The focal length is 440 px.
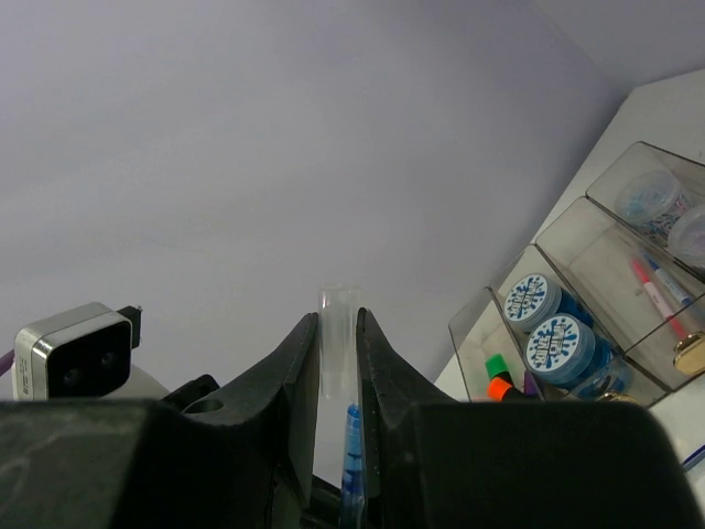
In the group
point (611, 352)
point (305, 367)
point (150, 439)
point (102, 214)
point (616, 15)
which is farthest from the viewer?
point (616, 15)

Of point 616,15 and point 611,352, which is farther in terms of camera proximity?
point 616,15

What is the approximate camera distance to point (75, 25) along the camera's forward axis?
50.3cm

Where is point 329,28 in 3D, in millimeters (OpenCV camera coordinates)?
(-33, -315, 569)

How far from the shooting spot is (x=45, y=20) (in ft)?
1.625

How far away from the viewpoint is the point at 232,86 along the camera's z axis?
0.553 m

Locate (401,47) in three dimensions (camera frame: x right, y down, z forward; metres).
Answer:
(0.064, -0.301, 0.593)

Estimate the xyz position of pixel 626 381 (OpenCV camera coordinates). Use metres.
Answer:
(0.223, 0.094, 0.353)

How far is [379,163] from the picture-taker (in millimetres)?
609

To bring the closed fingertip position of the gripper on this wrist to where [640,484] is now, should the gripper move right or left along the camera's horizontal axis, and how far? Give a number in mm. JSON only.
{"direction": "right", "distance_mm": 25}

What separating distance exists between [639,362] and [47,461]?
40.3 cm

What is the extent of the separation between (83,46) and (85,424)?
62.4cm

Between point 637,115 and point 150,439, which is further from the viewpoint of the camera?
point 637,115

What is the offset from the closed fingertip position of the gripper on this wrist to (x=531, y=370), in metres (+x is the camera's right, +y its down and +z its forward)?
(0.169, 0.077, 0.253)

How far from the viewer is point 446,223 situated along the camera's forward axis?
64.4 centimetres

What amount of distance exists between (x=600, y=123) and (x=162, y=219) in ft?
2.181

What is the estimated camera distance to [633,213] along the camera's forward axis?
0.436 m

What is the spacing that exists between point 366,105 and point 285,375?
1.836 ft

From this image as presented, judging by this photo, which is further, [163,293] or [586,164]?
[586,164]

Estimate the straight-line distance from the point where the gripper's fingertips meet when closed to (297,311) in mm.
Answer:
472

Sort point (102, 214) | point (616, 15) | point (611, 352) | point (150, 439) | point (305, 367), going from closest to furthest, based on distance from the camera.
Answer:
point (150, 439) → point (305, 367) → point (611, 352) → point (102, 214) → point (616, 15)

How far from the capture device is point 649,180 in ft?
1.446

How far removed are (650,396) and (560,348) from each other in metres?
0.077

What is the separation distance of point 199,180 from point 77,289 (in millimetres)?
205

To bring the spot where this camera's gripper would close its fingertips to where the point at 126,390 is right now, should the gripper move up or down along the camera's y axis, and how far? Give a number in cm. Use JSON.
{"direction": "down", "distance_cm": 4.4}

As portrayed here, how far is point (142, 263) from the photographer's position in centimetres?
55.6

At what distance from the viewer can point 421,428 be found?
33 millimetres
